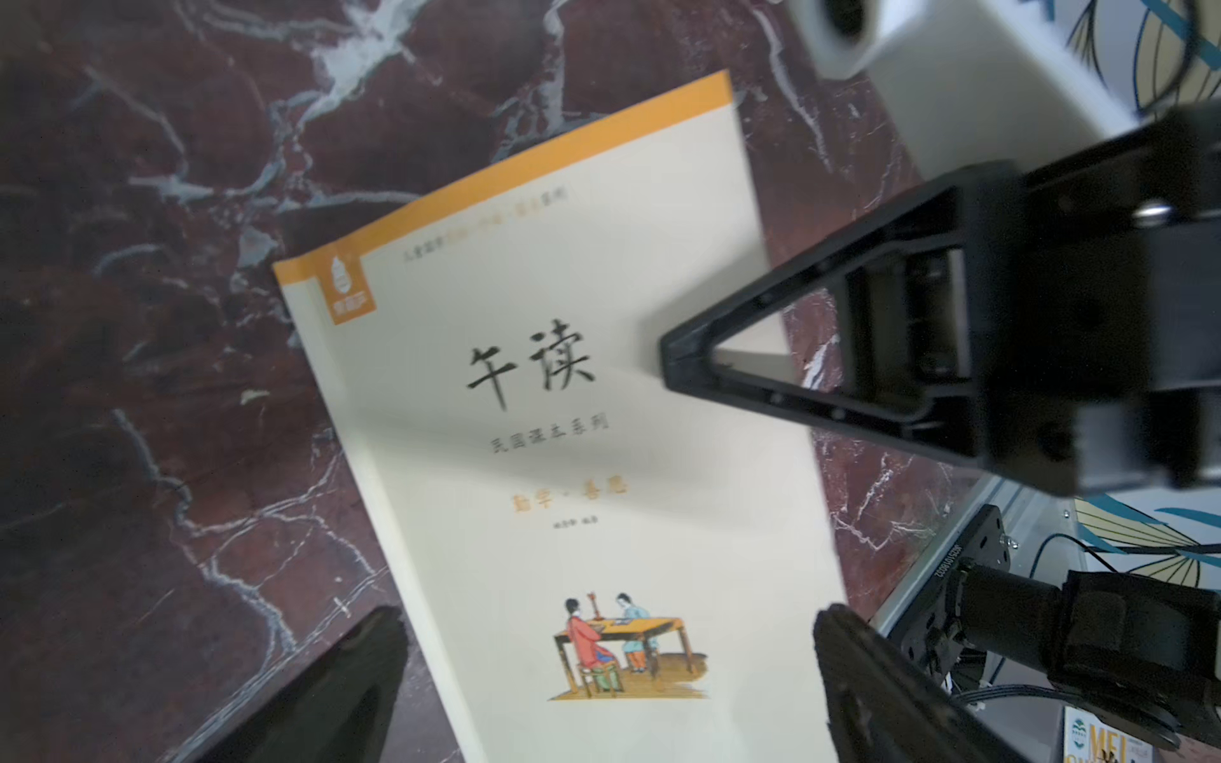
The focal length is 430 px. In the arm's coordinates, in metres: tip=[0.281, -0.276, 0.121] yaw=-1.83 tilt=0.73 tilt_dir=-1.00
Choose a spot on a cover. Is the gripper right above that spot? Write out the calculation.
Cover: at (561, 462)
Spot straight below the gripper: (512, 538)
Gap right in the picture ≈ 0.011 m
Gap up in the picture ≈ 0.027 m
Picture right, in the arm's axes = (cos(yaw), sin(yaw)) = (cos(-1.83), sin(-1.83)) = (-0.256, -0.967)
Picture up, in the arm's axes = (-sin(yaw), cos(yaw)) = (0.967, -0.256)
Move = gap right * picture right + gap up * picture up = 0.011 * (-0.256, -0.967) + 0.027 * (0.967, -0.256) = (0.023, -0.018) m
New position = tip + move = (0.281, -0.276) + (0.023, -0.018) = (0.304, -0.294) m
Distance to move = sqrt(0.023^2 + (-0.018)^2) = 0.029 m
Lined up (within 0.02 m)? 0.029 >= 0.02, so no
